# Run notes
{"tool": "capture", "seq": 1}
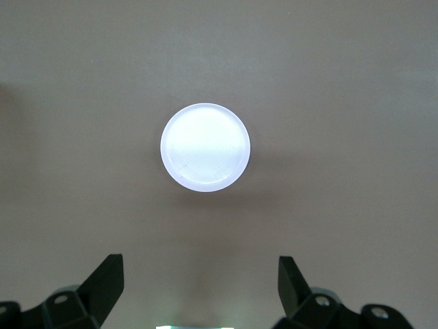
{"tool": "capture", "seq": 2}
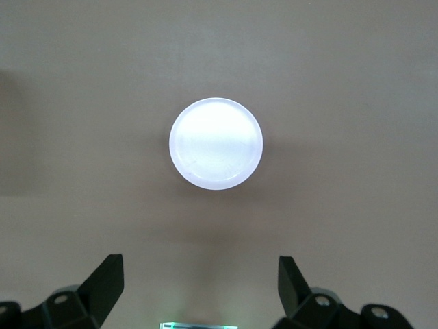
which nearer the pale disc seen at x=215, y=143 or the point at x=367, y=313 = The point at x=367, y=313
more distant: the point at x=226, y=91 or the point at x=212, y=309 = The point at x=212, y=309
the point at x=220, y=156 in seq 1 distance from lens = 55.5 cm
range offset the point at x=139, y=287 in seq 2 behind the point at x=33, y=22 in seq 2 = 13.8 cm
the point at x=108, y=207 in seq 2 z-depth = 56.8 cm
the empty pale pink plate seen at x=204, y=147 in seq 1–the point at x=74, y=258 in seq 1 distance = 39.8 cm
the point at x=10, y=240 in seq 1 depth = 59.3 cm
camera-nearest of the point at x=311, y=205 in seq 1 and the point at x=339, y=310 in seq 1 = The point at x=339, y=310 in seq 1
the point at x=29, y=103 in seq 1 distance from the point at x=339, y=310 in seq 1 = 63.9 cm
